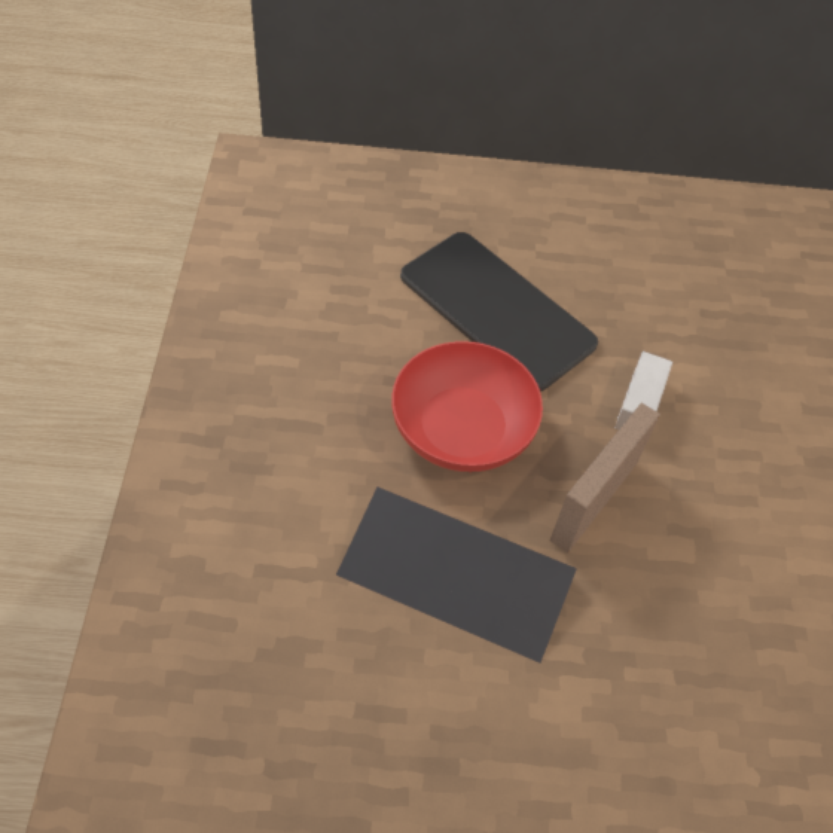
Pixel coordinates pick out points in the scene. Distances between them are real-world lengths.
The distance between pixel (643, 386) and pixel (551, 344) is 8 centimeters.
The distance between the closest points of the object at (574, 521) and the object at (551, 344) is 7 centimeters.
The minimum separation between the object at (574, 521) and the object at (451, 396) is 5 centimeters.
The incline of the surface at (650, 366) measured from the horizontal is 0 degrees.
